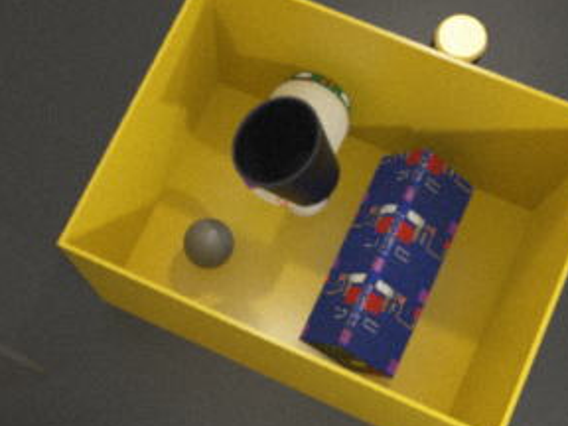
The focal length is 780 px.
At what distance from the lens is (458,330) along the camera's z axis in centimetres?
87.0

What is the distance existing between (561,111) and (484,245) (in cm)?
21.6

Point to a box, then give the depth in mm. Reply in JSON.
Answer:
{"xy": [387, 263], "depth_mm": 793}

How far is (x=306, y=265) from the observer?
88.8 centimetres

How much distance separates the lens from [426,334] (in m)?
0.87

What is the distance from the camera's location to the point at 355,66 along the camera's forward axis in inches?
31.53

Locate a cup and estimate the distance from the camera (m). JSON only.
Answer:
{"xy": [284, 150], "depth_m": 0.755}

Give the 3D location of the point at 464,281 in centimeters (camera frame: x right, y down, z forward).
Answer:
(20.0, 7.7, 88.9)

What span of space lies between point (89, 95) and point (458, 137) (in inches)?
17.00

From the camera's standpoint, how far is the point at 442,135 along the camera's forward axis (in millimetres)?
850

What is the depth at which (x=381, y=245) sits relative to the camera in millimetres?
795

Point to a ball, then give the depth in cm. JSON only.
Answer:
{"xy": [208, 243], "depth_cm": 83.4}

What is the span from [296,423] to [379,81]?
0.36 meters

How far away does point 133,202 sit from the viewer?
0.81 meters

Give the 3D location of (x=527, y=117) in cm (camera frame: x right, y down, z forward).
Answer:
(22.2, -8.5, 75.7)

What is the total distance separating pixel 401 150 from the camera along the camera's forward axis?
3.017 feet
